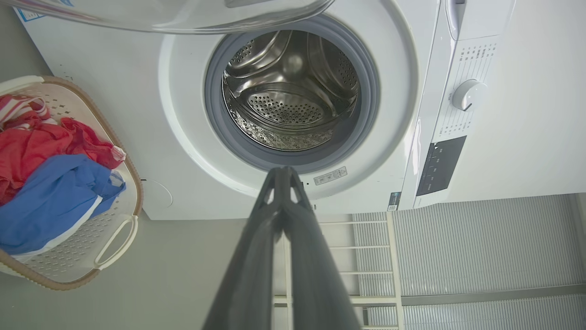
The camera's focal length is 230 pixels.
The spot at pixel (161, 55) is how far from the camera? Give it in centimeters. roughly 39.3 cm
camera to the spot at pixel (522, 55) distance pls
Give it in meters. roughly 0.388 m
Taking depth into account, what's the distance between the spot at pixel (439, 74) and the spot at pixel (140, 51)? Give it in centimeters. roughly 53.3 cm
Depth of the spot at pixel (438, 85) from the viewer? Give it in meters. roughly 0.402 m
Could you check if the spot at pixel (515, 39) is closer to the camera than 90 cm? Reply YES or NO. YES
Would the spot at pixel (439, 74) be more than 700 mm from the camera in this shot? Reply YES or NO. NO
